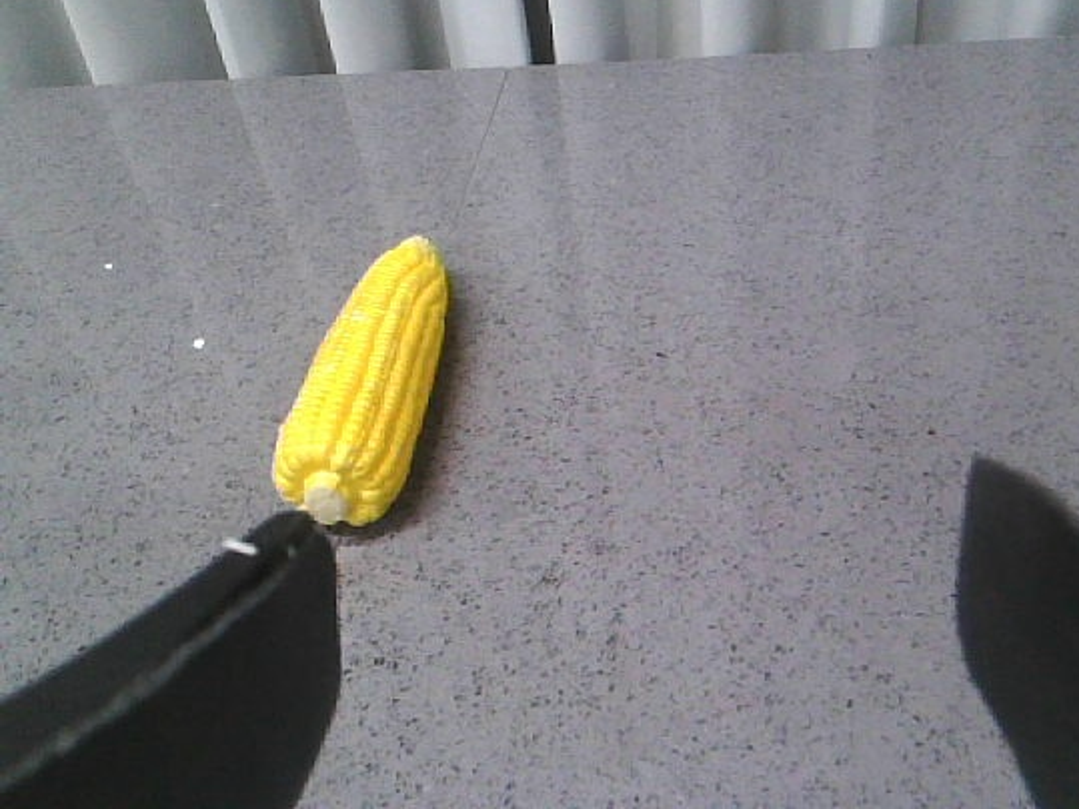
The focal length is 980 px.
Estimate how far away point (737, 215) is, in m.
0.562
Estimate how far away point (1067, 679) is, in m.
0.092
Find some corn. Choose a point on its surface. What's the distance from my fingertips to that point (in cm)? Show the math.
Where the fingertips would meet: pixel (659, 575), depth ≈ 11.7 cm
Corn: pixel (349, 433), depth ≈ 36.5 cm
Forward = object depth - fingertip depth = 36.5 - 11.7 = 24.8 cm
Right of the fingertips ≈ -10.8 cm
Down from the fingertips ≈ 1.5 cm
Straight-line distance = sqrt(forward^2 + right^2 + down^2) = sqrt(24.8^2 + (-10.8)^2 + 1.5^2) = 27.1 cm
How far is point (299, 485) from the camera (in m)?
0.365
